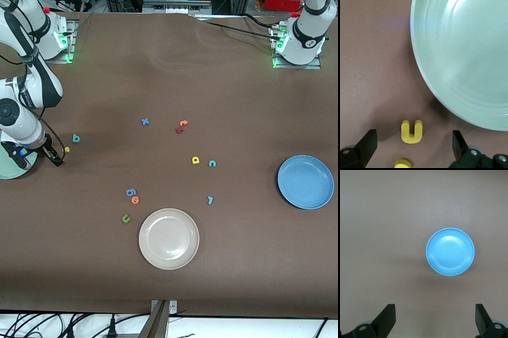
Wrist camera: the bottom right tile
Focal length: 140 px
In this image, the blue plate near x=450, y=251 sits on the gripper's right.
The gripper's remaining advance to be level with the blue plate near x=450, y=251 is 410 mm.
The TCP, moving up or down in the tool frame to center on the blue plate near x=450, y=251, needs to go 42 mm up.
